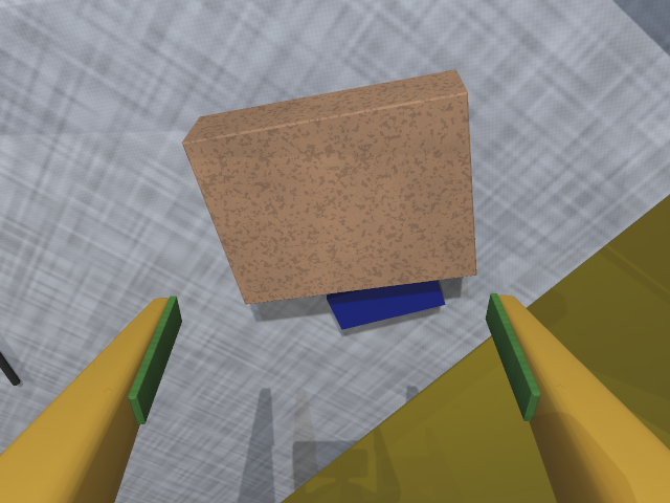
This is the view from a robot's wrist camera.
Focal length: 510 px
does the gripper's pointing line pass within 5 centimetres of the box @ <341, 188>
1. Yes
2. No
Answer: 1
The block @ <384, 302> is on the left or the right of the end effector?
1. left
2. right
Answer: 2
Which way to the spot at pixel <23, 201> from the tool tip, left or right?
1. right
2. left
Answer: 2
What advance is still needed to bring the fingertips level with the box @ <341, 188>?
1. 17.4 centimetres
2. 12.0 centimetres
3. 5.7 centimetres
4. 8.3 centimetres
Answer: 2
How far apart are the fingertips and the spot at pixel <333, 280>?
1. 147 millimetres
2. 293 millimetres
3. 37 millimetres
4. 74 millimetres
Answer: 1
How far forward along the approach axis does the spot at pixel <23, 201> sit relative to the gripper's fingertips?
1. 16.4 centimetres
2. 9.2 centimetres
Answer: 1
